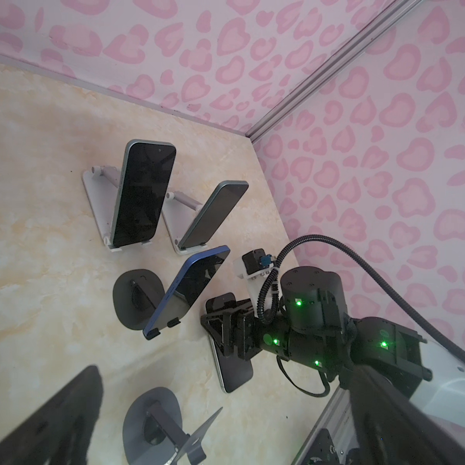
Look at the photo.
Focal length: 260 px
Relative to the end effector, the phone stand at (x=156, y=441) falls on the left.
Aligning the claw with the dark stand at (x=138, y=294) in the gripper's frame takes 0.130 m left and 0.163 m down.
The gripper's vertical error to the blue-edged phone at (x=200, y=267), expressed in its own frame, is 0.074 m down.
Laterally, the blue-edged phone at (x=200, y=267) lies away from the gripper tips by 0.029 m left.
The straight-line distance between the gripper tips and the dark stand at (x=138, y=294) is 0.319 m.
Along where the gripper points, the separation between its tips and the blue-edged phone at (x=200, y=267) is 0.178 m.
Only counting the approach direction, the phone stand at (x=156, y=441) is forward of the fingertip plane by 0.119 m.
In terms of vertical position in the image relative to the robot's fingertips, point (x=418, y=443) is further down.
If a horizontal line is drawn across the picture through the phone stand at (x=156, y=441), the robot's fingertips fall above it.
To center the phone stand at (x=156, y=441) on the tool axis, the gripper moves 0.089 m left and 0.283 m down.
